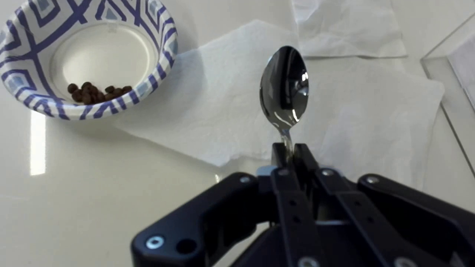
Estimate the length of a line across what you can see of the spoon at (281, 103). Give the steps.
Real size: about 3.1 cm
Opposite edges: (260, 101), (306, 106)
Size in the image = sqrt((306 - 260)^2 + (106 - 101)^2) = 46 px
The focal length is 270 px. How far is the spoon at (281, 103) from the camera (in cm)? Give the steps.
Depth = focal length * real size / size in the image = 270 * 3.1 / 46 = 18.2 cm
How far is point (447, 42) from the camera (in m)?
0.30
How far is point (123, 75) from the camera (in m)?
0.27
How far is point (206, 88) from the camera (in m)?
0.27
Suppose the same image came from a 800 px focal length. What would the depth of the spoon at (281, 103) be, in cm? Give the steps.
Depth = focal length * real size / size in the image = 800 * 3.1 / 46 = 53.9 cm
